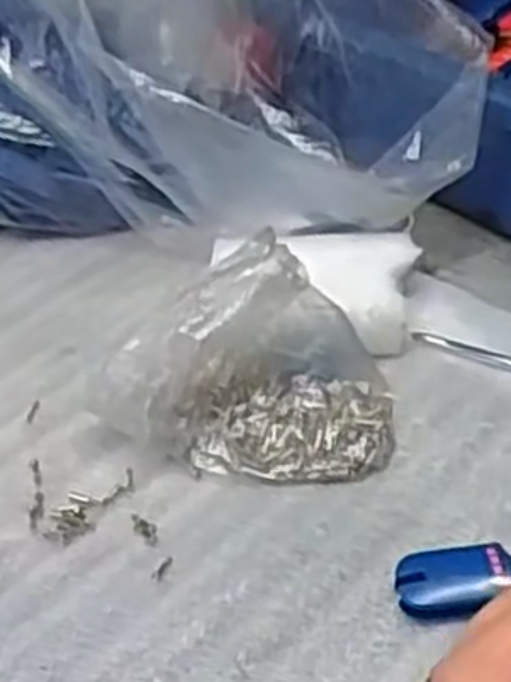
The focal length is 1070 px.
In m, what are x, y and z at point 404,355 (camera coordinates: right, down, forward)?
(0.059, 0.006, 0.424)

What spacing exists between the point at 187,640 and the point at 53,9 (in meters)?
0.26

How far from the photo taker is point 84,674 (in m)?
0.32

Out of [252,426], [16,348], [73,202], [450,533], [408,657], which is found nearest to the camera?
[408,657]

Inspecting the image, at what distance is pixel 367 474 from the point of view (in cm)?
37.7

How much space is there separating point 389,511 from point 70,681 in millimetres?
121

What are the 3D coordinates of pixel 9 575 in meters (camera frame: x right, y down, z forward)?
(-0.081, 0.077, 0.348)

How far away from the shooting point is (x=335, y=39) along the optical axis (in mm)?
495

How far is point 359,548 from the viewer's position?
352 millimetres

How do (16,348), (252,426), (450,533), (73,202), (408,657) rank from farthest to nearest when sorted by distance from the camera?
1. (73,202)
2. (16,348)
3. (252,426)
4. (450,533)
5. (408,657)

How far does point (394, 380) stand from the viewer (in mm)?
415

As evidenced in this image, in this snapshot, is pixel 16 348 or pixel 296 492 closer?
pixel 296 492

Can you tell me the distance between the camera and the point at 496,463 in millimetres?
377

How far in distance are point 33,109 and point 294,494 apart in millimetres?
218

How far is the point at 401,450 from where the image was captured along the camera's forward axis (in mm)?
385

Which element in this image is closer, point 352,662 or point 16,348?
point 352,662

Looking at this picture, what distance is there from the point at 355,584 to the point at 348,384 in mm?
80

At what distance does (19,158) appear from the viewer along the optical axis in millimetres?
478

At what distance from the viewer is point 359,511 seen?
364 mm

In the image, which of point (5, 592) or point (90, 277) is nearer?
point (5, 592)

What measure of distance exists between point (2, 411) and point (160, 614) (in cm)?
11.9

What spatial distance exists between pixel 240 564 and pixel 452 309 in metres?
0.16

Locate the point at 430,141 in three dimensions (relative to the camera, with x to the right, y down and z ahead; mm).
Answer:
(74, -84, 458)
